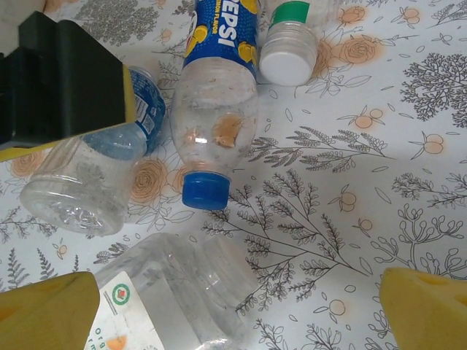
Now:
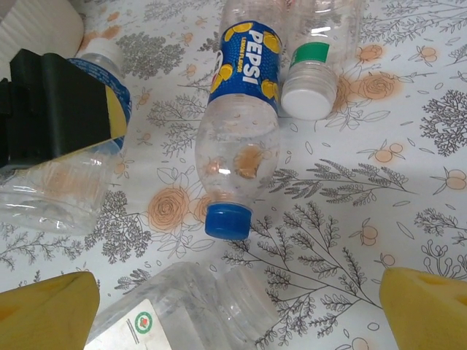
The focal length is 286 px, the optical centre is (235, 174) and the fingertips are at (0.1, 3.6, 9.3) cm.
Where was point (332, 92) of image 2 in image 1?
[312, 55]
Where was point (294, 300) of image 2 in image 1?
[274, 267]
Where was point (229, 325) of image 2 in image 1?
[208, 294]
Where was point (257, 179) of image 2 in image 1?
[236, 148]
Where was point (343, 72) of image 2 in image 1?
[324, 36]
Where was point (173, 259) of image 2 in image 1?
[152, 232]
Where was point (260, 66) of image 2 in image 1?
[236, 27]
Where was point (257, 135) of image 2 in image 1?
[236, 103]
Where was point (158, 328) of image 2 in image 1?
[136, 299]
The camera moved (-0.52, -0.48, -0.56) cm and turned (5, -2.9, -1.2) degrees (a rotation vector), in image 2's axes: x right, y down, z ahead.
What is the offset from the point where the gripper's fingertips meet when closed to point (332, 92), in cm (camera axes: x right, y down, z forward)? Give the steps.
In image 1: (312, 55)
Lens distortion: small
Without the rotation = (312, 55) rotated by (-5, 2.9, 1.2) degrees = (327, 84)
Shift in y = 84 − 92 = -8 px, too small to triangulate
Depth ≈ 20.9 cm
Right of the camera = (x − centre x) × depth / focal length = (332 − 235) × 20.9 / 286 = 7.1 cm
Down from the camera = (y − centre y) × depth / focal length = (92 − 174) × 20.9 / 286 = -6.0 cm
From the fingertips = (right, down, depth) − fingertips = (7.1, -6.0, 20.9) − (0.1, 3.6, 9.3) = (7.0, -9.6, 11.6) cm
Between the fingers? no
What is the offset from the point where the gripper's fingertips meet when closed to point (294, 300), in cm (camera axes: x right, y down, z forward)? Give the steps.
In image 1: (274, 267)
Lens distortion: small
Without the rotation = (274, 267) rotated by (-5, 2.9, 1.2) degrees = (288, 297)
Shift in x = 288 − 294 = -6 px, too small to triangulate
Depth ≈ 18.8 cm
Right of the camera = (x − centre x) × depth / focal length = (294 − 235) × 18.8 / 286 = 3.9 cm
Down from the camera = (y − centre y) × depth / focal length = (300 − 174) × 18.8 / 286 = 8.3 cm
From the fingertips = (right, down, depth) − fingertips = (3.9, 8.3, 18.8) − (0.1, 3.6, 9.3) = (3.8, 4.7, 9.5) cm
Between the fingers? no
